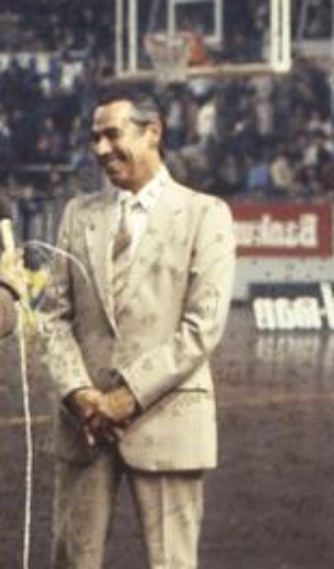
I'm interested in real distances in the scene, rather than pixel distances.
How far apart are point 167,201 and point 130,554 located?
142 inches

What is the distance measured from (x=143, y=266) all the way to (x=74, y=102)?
2583 cm

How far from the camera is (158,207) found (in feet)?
19.8

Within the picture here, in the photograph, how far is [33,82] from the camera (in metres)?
31.6

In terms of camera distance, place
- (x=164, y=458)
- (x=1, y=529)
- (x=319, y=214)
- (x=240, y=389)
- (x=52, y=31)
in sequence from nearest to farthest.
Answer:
(x=164, y=458)
(x=1, y=529)
(x=240, y=389)
(x=319, y=214)
(x=52, y=31)

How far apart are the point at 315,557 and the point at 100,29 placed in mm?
26424

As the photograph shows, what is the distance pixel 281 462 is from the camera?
12.3m

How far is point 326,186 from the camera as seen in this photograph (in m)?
28.5

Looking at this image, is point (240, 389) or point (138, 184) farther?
point (240, 389)

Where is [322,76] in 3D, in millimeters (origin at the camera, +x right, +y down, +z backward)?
(2473, -3318, -31030)

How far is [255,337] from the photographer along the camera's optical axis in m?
22.5

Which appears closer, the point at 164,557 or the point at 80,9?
the point at 164,557

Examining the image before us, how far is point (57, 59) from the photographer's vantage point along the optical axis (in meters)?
32.7

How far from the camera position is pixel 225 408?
15140 millimetres

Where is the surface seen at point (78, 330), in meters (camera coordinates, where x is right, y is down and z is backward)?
(-0.28, 0.15, -6.14)

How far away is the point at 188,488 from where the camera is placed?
601 cm

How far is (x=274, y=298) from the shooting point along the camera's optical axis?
23.7 metres

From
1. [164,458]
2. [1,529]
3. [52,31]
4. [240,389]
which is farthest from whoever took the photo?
[52,31]

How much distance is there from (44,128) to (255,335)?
30.5ft

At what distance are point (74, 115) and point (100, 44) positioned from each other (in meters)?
3.33

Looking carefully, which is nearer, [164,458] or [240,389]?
[164,458]

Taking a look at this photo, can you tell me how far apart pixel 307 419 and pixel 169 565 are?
855 centimetres

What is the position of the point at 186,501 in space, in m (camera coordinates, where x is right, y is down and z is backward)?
(0.06, 0.67, -6.00)
